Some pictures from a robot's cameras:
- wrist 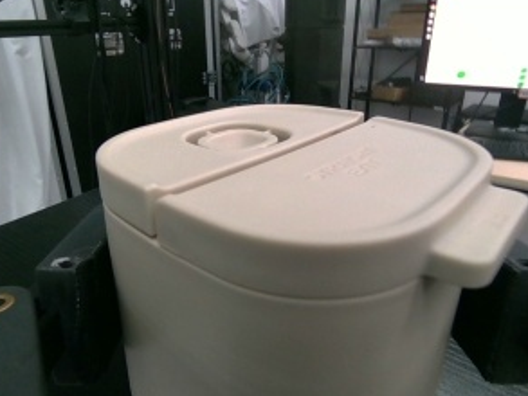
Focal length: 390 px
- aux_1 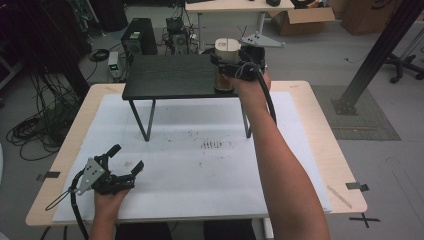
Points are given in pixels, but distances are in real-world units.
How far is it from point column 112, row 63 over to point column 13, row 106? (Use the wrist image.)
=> ~0.53 metres
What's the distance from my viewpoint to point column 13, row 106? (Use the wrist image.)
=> ~1.50 metres
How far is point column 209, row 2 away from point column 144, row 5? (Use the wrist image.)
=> ~1.31 metres
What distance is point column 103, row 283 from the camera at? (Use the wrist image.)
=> ~0.08 metres
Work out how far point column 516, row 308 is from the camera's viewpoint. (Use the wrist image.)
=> ~0.07 metres
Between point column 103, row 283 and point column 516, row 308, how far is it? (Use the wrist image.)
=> ~0.08 metres
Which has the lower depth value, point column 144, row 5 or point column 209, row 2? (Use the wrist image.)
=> point column 144, row 5
